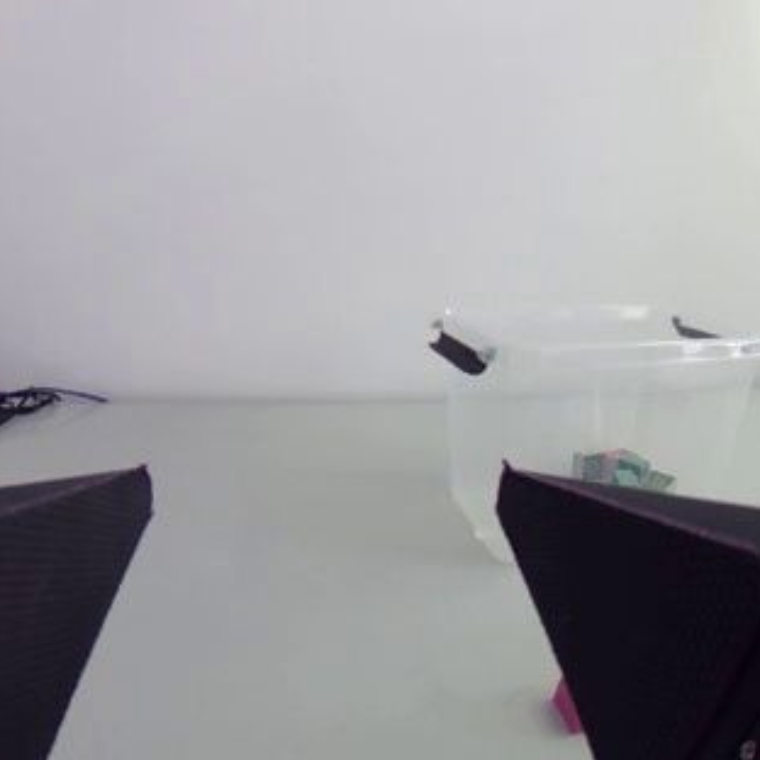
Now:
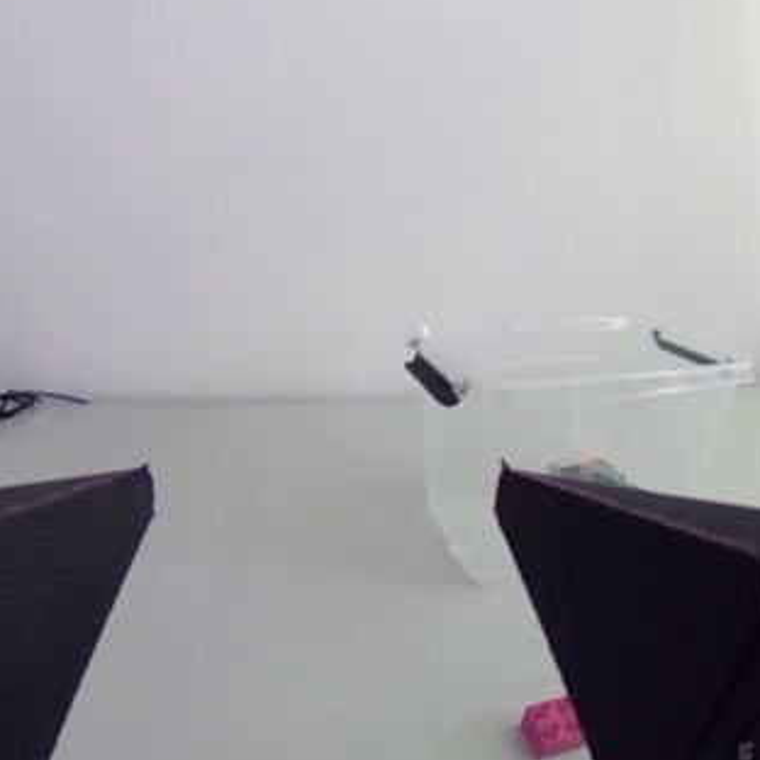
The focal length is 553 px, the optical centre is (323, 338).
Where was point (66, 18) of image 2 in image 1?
[92, 22]
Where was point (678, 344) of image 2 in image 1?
[698, 329]
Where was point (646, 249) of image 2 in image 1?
[664, 249]
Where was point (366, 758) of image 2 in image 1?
[388, 735]
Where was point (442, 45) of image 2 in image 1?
[458, 48]
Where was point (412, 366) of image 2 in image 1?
[437, 345]
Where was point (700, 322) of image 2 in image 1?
[719, 313]
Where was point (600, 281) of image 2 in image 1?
[618, 280]
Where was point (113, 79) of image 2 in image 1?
[137, 81]
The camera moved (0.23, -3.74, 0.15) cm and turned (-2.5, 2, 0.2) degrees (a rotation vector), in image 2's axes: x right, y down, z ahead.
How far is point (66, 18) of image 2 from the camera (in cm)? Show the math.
Match in image 1: (92, 22)
Lens distortion: too large to triangulate
Estimated depth ≈ 65.6 cm
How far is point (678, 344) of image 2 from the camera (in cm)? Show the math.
Match in image 1: (698, 329)
Lens distortion: too large to triangulate
Estimated depth ≈ 47.8 cm
